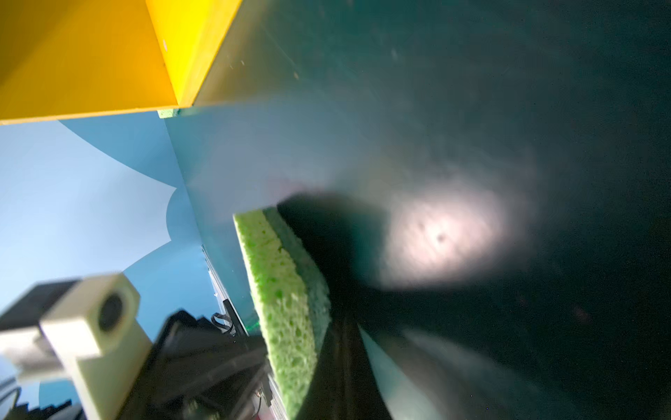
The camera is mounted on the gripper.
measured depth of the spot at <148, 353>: 16cm
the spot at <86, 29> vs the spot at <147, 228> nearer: the spot at <86, 29>
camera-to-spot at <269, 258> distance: 10cm
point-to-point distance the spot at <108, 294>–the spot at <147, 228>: 55cm
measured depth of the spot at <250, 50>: 11cm
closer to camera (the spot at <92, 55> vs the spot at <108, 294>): the spot at <108, 294>
